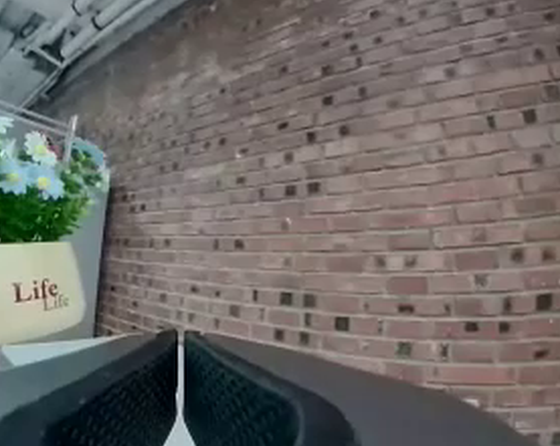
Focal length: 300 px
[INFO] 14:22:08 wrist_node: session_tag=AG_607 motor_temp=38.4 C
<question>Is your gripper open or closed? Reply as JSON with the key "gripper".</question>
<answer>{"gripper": "closed"}</answer>
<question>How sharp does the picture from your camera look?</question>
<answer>The picture is somewhat soft, with fine details slightly blurred.</answer>
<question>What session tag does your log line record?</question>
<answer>The session tag recorded is AG_607.</answer>
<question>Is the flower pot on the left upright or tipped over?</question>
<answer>It is upright.</answer>
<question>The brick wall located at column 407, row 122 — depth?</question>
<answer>891 millimeters</answer>
